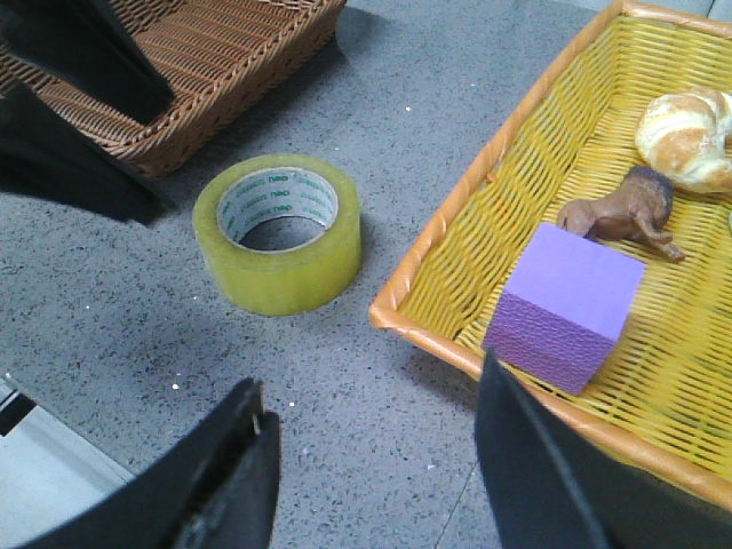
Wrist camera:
Input: Select the object that is smaller in real life: the tape or the purple block @ column 557, row 323.
Output: The purple block
Input: quick one: in the image, would the bread roll go down or up to get to the small brown toy animal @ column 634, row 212?
Output: Down
Input: In relation to the purple block @ column 557, row 323, is the tape right or left in the image?
Output: Left
